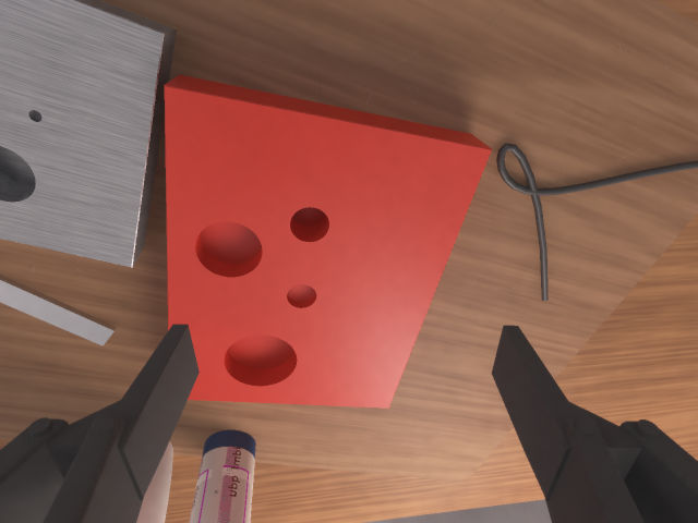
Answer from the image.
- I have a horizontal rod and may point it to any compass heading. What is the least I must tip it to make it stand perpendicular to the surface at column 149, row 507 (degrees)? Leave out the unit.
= 3
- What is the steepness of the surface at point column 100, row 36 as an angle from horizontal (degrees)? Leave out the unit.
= 0
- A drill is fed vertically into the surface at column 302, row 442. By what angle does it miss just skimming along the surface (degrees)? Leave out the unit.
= 90
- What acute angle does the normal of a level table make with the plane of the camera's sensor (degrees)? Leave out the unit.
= 57
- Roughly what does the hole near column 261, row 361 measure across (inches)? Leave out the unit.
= 2
